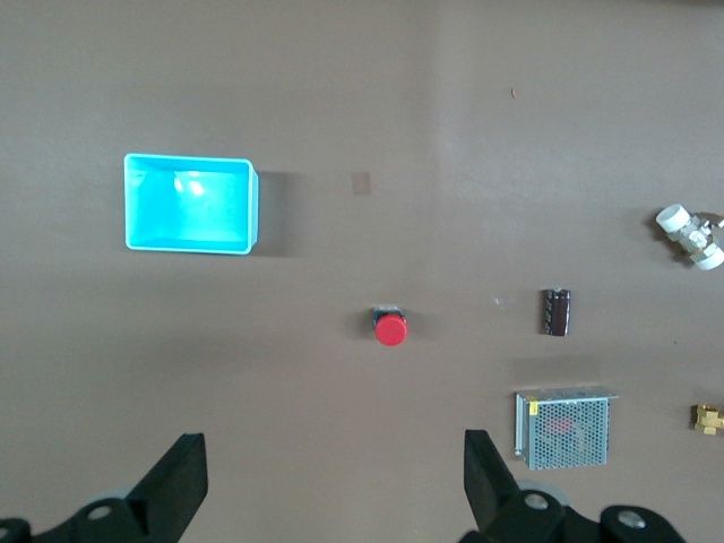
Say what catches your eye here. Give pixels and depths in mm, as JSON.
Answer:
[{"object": "red button", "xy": [390, 326], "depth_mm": 529}]

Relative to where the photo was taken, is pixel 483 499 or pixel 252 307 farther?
pixel 252 307

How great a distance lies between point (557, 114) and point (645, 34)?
0.493ft

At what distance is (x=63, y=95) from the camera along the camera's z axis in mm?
547

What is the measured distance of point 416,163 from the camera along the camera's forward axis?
0.577m

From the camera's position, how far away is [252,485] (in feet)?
2.046

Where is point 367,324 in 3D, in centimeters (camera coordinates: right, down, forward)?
(0.2, 6.5, 60.2)

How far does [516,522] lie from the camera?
0.320 ft

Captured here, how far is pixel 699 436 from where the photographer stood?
2.113 feet

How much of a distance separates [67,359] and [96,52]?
0.400 m

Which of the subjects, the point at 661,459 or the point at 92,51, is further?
the point at 661,459

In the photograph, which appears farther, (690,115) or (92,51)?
(690,115)

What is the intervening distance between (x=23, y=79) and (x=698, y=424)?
1.026m

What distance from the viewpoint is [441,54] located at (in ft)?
1.835

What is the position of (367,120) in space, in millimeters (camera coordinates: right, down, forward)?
(2, -202, 567)

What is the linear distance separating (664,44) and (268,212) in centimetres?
56.2

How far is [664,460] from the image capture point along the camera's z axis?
0.647m

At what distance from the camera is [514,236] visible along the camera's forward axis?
59.5 centimetres
